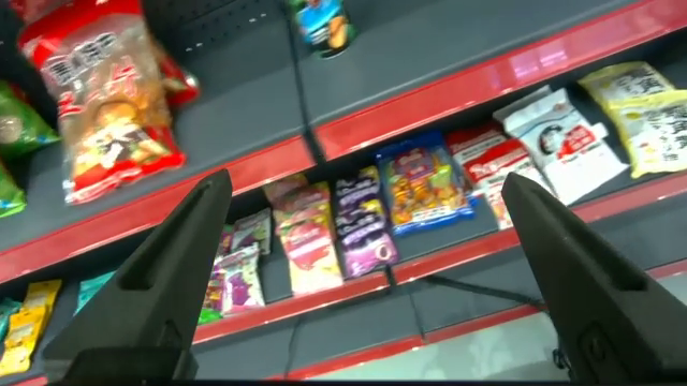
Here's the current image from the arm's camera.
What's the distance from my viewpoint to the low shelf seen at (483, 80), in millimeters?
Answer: 369 mm
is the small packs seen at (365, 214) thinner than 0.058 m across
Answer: no
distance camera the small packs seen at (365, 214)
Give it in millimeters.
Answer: 786 mm
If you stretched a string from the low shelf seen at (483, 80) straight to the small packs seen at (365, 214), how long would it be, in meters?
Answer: 0.456 m
